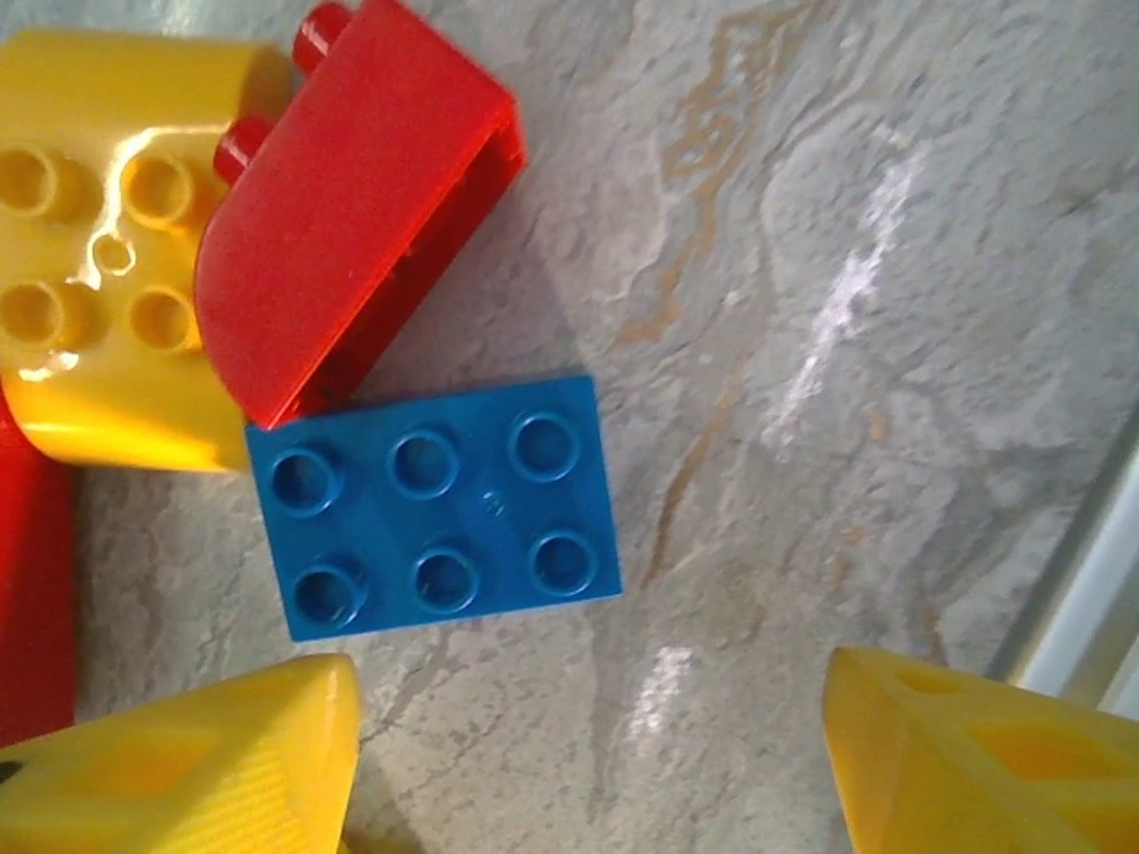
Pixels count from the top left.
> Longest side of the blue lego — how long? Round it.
5 centimetres.
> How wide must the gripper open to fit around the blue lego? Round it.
3 centimetres.
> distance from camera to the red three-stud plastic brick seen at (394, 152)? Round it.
8 centimetres.
